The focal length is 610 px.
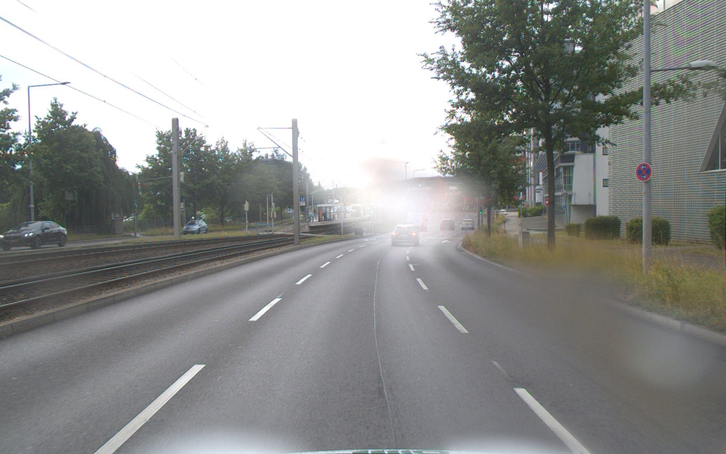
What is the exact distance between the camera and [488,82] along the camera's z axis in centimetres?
1991

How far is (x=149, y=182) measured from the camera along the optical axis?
6728 centimetres

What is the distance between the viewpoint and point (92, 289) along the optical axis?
1405 cm

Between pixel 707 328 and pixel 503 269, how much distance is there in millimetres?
12784

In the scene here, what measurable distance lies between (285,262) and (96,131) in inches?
1819

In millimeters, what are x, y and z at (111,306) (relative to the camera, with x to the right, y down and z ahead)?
(-4591, 1416, 10896)

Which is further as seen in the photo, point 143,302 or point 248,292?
point 248,292

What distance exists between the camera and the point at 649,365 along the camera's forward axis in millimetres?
6786

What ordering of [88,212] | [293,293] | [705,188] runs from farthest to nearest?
[88,212] > [705,188] > [293,293]

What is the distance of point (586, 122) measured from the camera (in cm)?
1977

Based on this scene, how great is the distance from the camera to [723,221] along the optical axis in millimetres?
21944

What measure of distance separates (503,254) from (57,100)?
40.9 metres

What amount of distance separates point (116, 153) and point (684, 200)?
49.3 metres

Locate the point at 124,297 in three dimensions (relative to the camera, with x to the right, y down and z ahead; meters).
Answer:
(-4.73, 1.37, 11.84)

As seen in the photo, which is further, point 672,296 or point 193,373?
point 672,296

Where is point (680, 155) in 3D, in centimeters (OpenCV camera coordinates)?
(1746, -361, 3425)

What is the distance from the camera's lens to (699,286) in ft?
32.9

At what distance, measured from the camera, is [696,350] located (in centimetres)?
775

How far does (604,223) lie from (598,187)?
1296 inches

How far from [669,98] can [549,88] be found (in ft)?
12.8

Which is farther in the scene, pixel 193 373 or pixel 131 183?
pixel 131 183

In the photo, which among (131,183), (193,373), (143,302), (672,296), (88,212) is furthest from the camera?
(131,183)

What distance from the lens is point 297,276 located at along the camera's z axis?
57.8 feet
